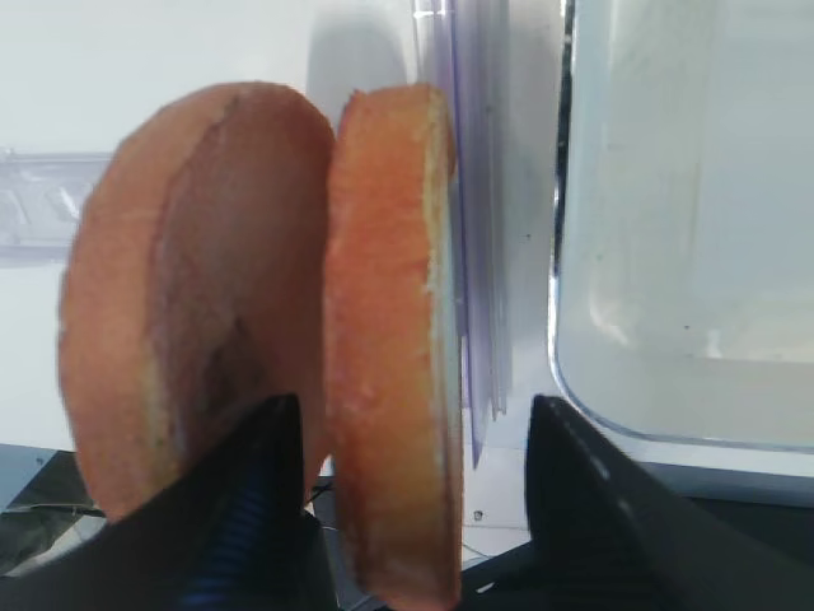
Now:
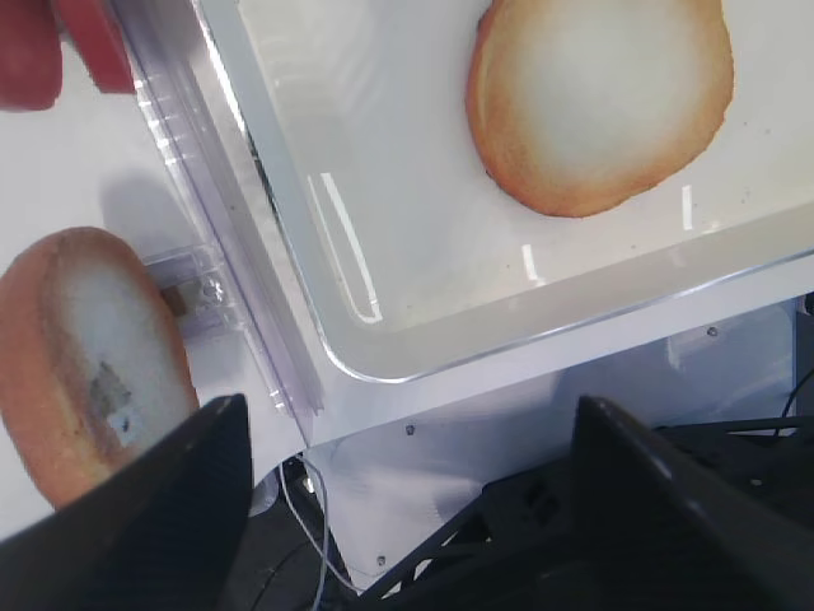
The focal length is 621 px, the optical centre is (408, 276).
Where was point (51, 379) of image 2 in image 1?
[147, 346]
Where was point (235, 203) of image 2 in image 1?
[493, 104]
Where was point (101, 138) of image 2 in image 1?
out of view
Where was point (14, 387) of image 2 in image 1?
[88, 339]
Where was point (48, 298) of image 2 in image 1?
[183, 199]
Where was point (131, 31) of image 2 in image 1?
out of view
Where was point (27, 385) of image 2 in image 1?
[108, 343]
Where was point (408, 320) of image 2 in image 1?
[673, 346]
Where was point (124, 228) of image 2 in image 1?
[329, 97]
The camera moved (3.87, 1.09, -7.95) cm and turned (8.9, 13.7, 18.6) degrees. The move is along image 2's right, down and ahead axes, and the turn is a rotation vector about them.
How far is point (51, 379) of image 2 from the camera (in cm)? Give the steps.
Match in image 1: (147, 346)
Lens distortion: small
Corrected for the turn = (147, 346) rotated by (-8.9, -13.7, -18.6) degrees = (-3, 586)
Disparity in y = 586 - 379 = 207 px
Pixels from centre = 586 - 276 = 310 px
Depth = (focal length · move down - pixels from centre · move ahead) / disparity = (621 · 1.09 - 310 · (-7.95)) / 207 = (676.89 - (-2464.5)) / 207 = 3141.39 / 207 = 15.2 cm
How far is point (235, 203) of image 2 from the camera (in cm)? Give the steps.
Match in image 1: (493, 104)
Lens distortion: small
Corrected for the turn = (493, 104) rotated by (-8.9, -13.7, -18.6) degrees = (303, 209)
Disparity in x = 303 - 235 = 68 px
Pixels from centre = 303 - 408 = -105 px
Depth = (focal length · move right - pixels from centre · move ahead) / disparity = (621 · 3.87 - (-105) · (-7.95)) / 68 = (2403.27 - 834.75) / 68 = 1568.52 / 68 = 23.1 cm
